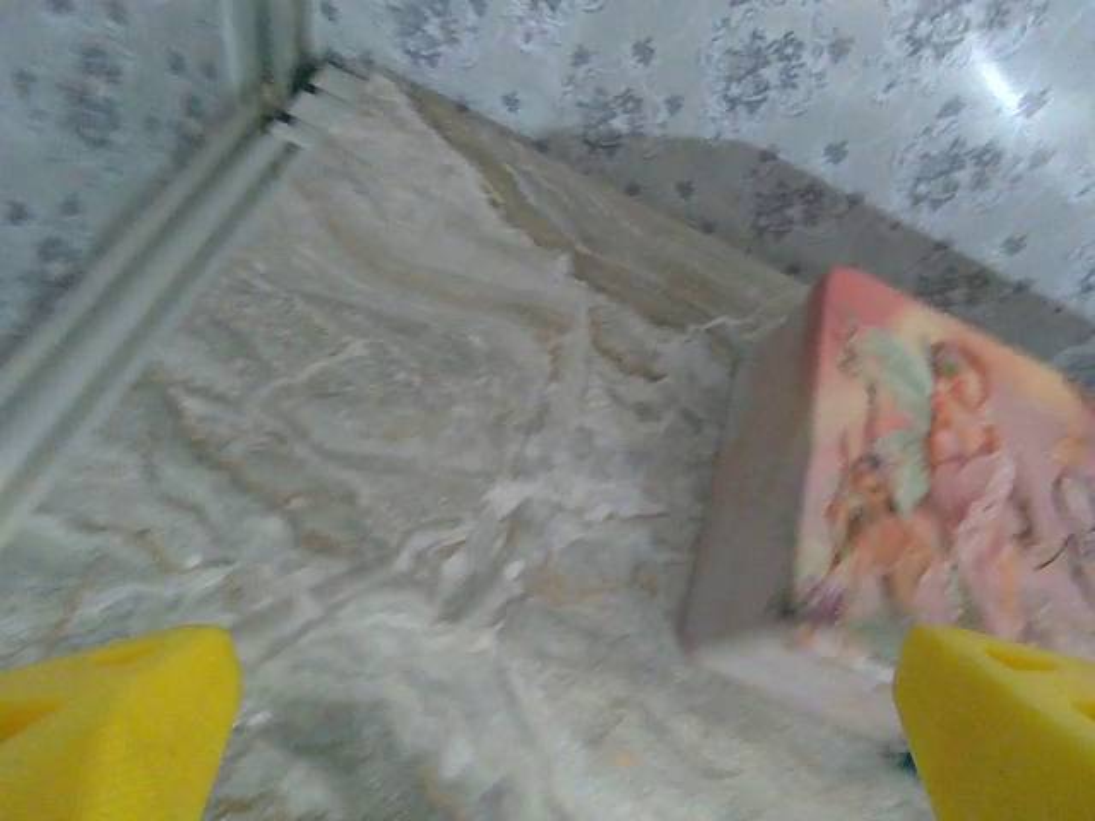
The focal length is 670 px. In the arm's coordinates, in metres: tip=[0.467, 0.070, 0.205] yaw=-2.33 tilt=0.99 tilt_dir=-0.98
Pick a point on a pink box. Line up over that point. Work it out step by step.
Pink box: pixel (933, 496)
Going straight down, the gripper lands at: (409, 735)
Gap right in the image ~ 0.185 m
Gap up in the image ~ 0.084 m
Image right, in the arm's axes = (cos(yaw), sin(yaw)) = (cos(-2.33), sin(-2.33)) = (-0.688, -0.725)
Image up, in the arm's axes = (-sin(yaw), cos(yaw)) = (0.725, -0.688)
Move = gap right * image right + gap up * image up = 0.185 * (-0.688, -0.725) + 0.084 * (0.725, -0.688) = (-0.066, -0.192) m
Target = tip + move = (0.467, 0.070) + (-0.066, -0.192) = (0.401, -0.122) m
Length of the move = sqrt((-0.066)**2 + (-0.192)**2) = 0.203 m
Lined up to begin with (within 0.02 m)? 0.203 >= 0.02, so no
